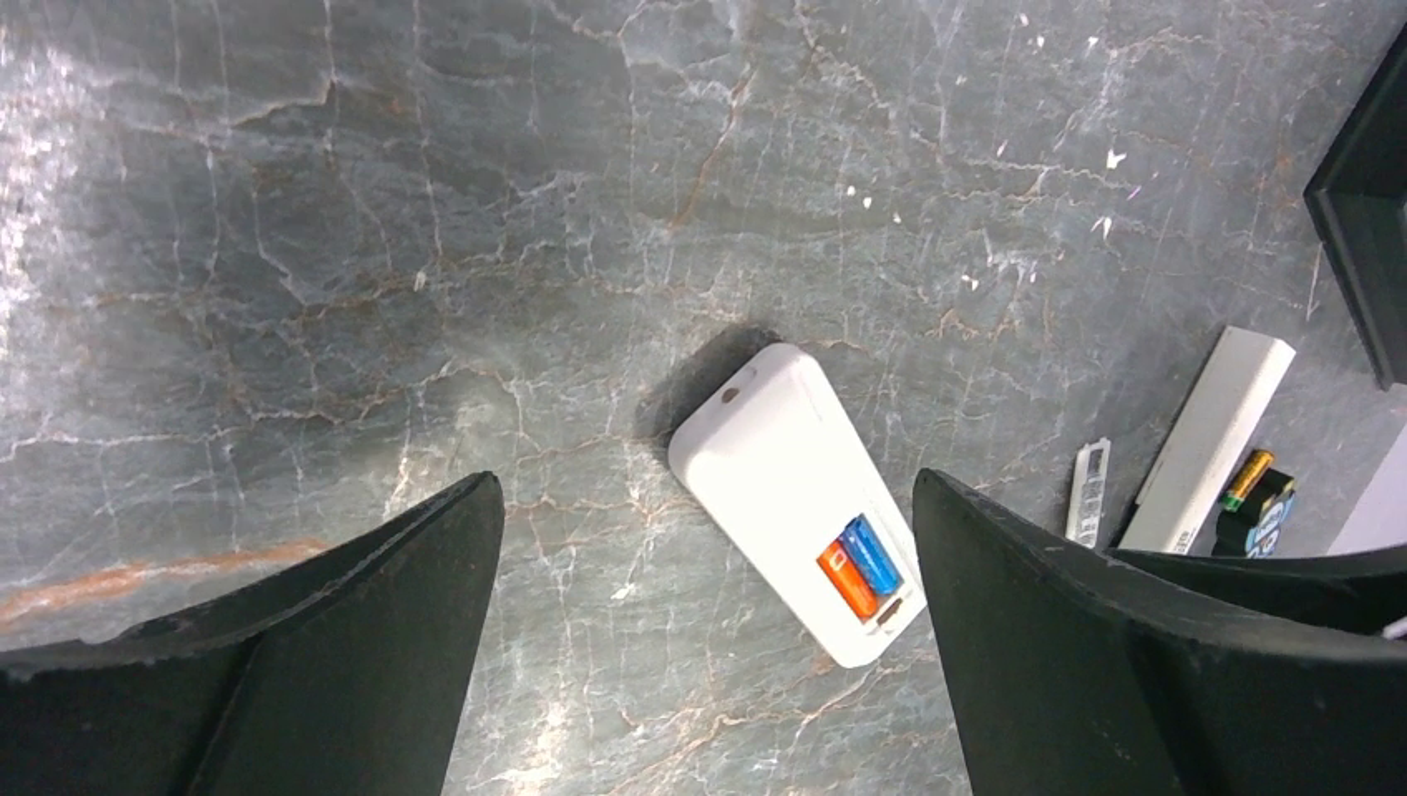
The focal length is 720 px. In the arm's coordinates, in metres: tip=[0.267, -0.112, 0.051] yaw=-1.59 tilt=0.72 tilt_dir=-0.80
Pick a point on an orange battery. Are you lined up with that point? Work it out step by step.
Orange battery: at (837, 564)
Where the gripper would land if it went straight down: (614, 415)
Error right in the picture ≈ 0.063 m
Error up in the picture ≈ -0.059 m
Picture right, in the arm's axes = (cos(yaw), sin(yaw)) = (cos(-1.59), sin(-1.59)) = (-0.019, -1.000)
Picture up, in the arm's axes = (-sin(yaw), cos(yaw)) = (1.000, -0.019)
Move = error right × picture right + error up × picture up = 0.063 × (-0.019, -1.000) + (-0.059) × (1.000, -0.019) = (-0.060, -0.062) m
Target = tip + move = (0.267, -0.112) + (-0.060, -0.062) = (0.207, -0.174) m
Length of the move = √((-0.060)² + (-0.062)²) = 0.086 m
Lined up (within 0.02 m)? 0.086 ≥ 0.02, so no
